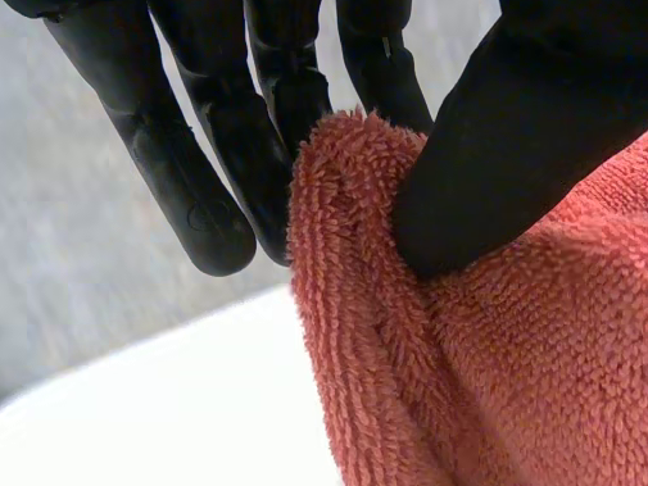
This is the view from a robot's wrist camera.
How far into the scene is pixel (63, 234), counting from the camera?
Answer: Roughly 0.594 m
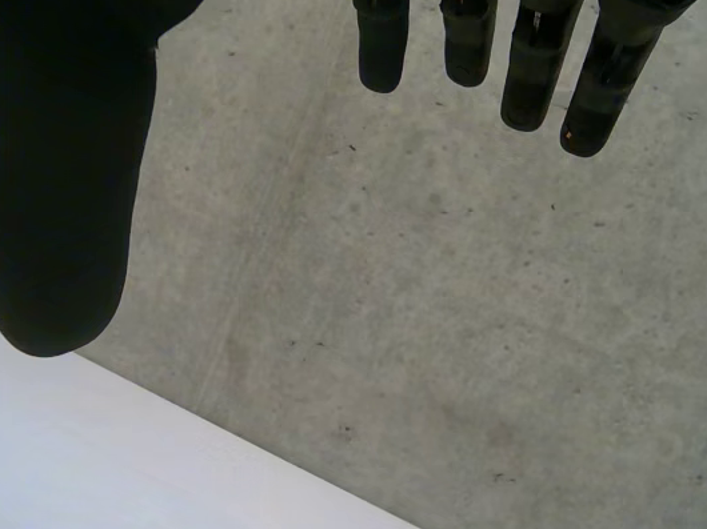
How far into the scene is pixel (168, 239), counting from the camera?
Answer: Roughly 0.744 m
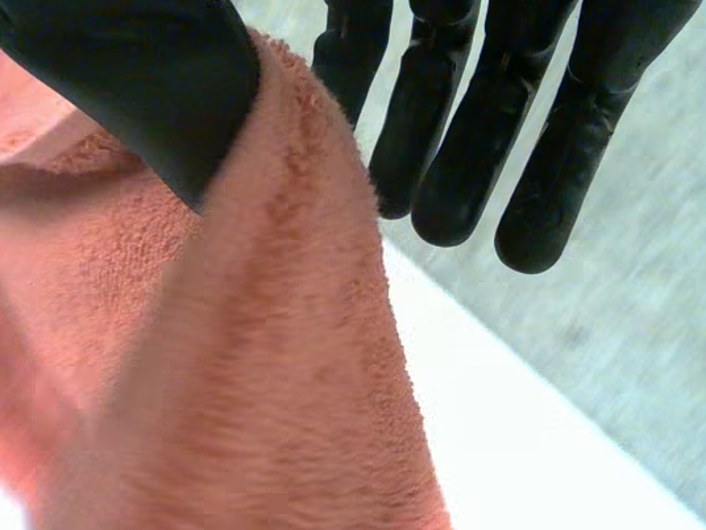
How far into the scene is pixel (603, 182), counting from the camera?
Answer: Roughly 0.579 m
